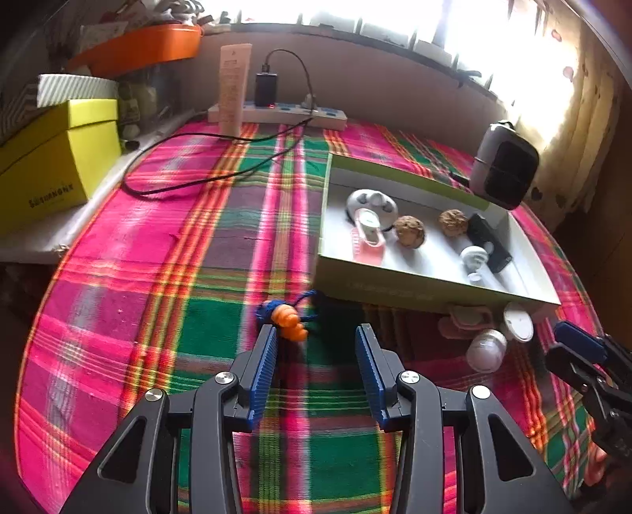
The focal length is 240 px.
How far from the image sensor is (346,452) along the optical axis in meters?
0.10

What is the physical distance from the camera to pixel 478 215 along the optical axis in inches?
8.53

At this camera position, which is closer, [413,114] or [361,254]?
[361,254]

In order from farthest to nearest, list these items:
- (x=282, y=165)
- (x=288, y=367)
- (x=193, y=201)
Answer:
(x=282, y=165)
(x=193, y=201)
(x=288, y=367)

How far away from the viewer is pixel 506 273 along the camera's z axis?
8.14 inches

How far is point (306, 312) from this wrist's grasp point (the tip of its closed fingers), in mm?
20

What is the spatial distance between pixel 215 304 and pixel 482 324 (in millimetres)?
176

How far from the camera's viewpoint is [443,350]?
0.14 m

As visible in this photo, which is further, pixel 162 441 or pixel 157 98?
pixel 157 98

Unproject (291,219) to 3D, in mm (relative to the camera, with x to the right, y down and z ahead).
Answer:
(-20, -42, 201)

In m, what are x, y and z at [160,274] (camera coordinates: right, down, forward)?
(-0.109, 0.004, 0.146)

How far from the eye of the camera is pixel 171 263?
15.3 cm

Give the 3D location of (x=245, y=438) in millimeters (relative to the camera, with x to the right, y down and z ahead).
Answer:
(-35, 83, 95)

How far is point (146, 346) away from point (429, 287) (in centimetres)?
17.4

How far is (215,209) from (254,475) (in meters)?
0.20

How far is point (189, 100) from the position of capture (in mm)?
416

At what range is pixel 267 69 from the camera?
12.92 inches

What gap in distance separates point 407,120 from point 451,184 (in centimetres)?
31.7

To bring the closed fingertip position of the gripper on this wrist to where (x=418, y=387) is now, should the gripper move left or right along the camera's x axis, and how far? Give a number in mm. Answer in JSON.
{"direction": "right", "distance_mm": 36}

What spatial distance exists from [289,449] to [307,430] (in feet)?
0.04

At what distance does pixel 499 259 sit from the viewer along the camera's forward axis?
19.2 centimetres

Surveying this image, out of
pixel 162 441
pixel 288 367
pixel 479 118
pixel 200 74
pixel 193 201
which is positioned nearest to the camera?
pixel 162 441

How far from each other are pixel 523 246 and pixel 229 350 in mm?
309

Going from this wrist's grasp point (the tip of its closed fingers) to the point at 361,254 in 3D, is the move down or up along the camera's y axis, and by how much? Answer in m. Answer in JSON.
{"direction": "up", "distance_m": 0.045}

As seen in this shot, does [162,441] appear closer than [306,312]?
Yes

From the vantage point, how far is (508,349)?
147 millimetres

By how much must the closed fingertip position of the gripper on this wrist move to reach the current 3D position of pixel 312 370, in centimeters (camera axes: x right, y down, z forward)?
(-0.2, 2.0, -0.5)
